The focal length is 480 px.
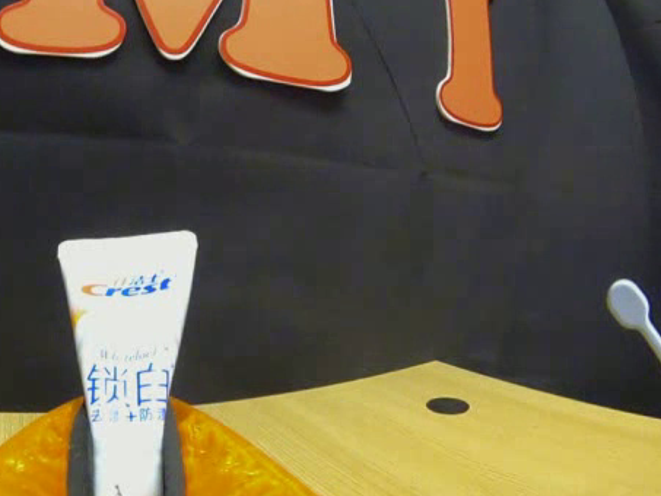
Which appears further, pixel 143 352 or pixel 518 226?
pixel 518 226

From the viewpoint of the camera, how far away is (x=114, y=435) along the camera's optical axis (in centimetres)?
10.1

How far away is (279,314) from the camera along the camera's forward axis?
541 mm

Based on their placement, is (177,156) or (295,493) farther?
(177,156)

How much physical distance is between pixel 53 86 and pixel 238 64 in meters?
0.192

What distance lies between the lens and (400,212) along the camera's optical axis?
2.034 feet

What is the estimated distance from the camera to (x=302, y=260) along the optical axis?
54.2cm

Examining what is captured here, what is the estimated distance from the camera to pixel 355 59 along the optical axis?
21.11 inches

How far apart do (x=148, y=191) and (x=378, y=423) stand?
39.9 cm

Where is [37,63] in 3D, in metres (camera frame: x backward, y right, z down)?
(-0.328, -0.251, -0.195)

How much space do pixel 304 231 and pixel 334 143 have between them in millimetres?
120

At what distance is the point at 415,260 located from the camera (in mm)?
657

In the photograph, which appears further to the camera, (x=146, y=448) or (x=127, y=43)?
(x=127, y=43)

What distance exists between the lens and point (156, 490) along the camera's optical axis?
0.097 m

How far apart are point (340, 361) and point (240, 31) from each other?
0.472m

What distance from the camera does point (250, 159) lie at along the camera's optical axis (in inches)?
18.84

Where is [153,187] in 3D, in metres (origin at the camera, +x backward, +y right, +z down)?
(-0.422, -0.169, -0.067)

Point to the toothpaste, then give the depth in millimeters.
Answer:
[127, 365], 109 millimeters
